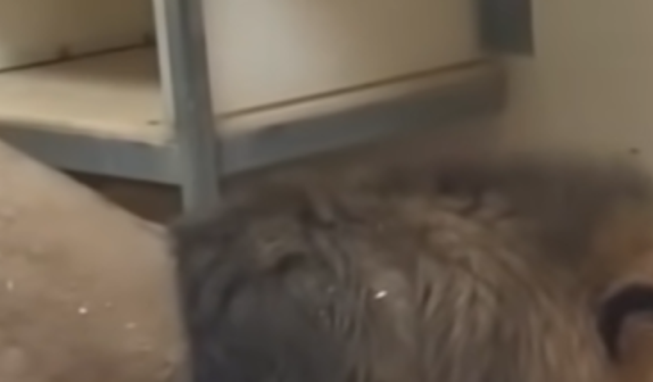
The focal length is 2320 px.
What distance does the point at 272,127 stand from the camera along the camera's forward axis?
3.08 metres

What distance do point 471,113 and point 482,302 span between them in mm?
1293

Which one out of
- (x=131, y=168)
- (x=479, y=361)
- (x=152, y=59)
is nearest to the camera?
(x=479, y=361)

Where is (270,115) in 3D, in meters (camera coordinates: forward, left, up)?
(3.10, 0.07, 0.10)

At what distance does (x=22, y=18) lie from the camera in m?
3.58

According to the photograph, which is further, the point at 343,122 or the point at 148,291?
the point at 343,122

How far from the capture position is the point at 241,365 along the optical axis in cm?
216

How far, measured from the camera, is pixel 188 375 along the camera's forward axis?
2157mm

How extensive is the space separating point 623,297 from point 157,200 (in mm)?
1265

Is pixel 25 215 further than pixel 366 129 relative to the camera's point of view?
No

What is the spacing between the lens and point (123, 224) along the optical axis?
2232mm

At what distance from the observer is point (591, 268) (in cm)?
222

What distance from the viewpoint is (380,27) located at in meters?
3.32

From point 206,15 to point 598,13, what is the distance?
709 millimetres

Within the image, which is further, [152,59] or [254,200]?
[152,59]

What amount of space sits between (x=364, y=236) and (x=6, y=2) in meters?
1.48

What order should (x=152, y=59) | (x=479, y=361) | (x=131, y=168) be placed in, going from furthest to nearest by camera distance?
(x=152, y=59) → (x=131, y=168) → (x=479, y=361)

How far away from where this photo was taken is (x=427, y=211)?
225 centimetres

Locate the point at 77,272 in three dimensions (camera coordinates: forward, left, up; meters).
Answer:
(2.16, 0.23, -0.08)

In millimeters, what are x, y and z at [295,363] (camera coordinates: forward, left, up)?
(2154, 29, -160)

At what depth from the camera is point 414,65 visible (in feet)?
11.1

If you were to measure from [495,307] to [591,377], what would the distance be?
112 millimetres

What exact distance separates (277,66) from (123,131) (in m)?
0.24
